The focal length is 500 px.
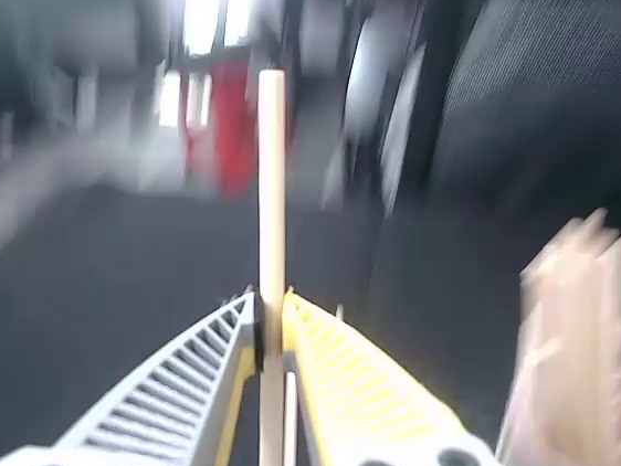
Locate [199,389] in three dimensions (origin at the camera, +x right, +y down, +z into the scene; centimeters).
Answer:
(-2.1, 2.9, 9.3)

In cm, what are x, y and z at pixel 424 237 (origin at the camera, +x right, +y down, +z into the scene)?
(11.5, 0.5, 51.4)

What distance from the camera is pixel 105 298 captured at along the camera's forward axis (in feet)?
1.581

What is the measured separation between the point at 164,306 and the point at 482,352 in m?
0.282

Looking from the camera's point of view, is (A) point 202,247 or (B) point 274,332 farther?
(A) point 202,247

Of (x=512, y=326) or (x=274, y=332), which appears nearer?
(x=274, y=332)

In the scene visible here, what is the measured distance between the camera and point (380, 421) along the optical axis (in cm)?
8.6

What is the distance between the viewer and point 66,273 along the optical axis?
512mm

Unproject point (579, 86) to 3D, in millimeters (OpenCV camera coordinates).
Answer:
(249, -136, 475)

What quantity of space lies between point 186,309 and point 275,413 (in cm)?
34.5

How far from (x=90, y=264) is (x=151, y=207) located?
0.103 metres

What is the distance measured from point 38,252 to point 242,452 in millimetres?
337

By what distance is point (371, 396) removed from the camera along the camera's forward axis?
9.3 centimetres

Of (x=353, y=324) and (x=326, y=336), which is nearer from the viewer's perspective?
(x=326, y=336)

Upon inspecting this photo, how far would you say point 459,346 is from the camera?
415 millimetres

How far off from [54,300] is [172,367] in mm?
447

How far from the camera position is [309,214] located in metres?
0.557

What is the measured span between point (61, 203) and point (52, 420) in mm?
307

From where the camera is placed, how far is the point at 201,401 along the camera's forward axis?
0.295ft

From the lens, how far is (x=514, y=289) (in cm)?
45.5

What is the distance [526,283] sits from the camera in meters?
0.460

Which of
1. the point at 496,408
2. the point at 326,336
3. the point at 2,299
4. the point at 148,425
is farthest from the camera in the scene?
the point at 2,299

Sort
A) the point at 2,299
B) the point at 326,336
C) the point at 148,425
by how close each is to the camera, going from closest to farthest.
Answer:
the point at 148,425 → the point at 326,336 → the point at 2,299
